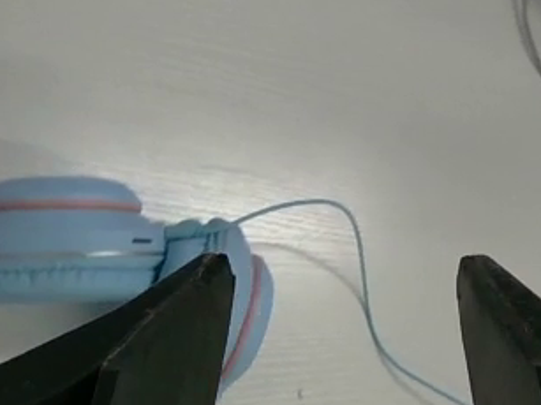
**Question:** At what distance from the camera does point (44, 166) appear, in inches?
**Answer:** 14.7 inches

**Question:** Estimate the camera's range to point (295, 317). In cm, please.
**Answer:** 41.3 centimeters

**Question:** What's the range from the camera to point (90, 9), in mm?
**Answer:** 402 millimeters

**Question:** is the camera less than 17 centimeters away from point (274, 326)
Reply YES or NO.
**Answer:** NO

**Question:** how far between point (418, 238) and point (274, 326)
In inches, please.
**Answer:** 4.9 inches

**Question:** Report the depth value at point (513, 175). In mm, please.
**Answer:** 516 millimeters

